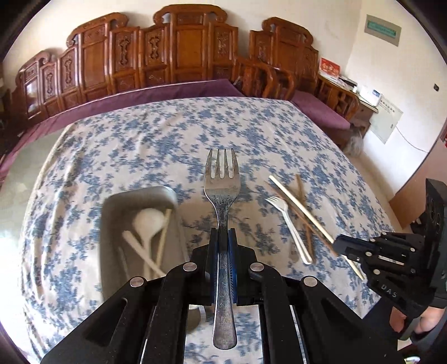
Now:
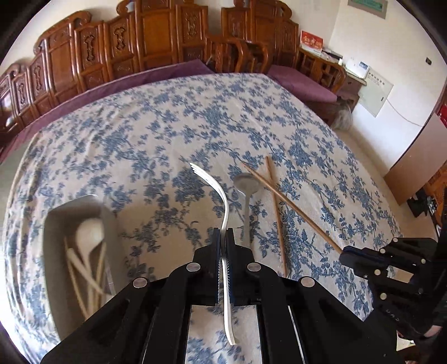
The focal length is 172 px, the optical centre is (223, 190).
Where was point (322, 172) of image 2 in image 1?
[337, 190]
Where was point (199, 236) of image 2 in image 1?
[250, 229]
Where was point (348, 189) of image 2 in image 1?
[357, 204]
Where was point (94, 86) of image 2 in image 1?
[124, 90]
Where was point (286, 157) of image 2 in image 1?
[310, 176]
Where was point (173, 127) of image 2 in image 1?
[220, 142]
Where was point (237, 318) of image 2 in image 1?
hidden
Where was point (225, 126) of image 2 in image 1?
[263, 147]
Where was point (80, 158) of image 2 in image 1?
[130, 155]
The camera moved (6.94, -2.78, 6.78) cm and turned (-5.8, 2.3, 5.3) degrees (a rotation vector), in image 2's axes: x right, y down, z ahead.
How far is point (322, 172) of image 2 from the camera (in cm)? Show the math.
Match in image 1: (337, 190)
Lens distortion: too large to triangulate
Depth ~ 30.8 cm
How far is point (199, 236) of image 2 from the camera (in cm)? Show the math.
Match in image 1: (250, 229)
Lens distortion: small
Corrected for the turn = (250, 229) rotated by (5.8, -2.3, -5.3) degrees = (245, 209)
Disparity in x = 245 - 199 = 46 px
Pixels from centre = 245 - 223 = 22 px
Depth = (focal length * move right - pixels from centre * move ahead) / disparity = (172 * 6.94 - 22 * 6.78) / 46 = (1193.68 - 149.16) / 46 = 1044.52 / 46 = 22.7 cm
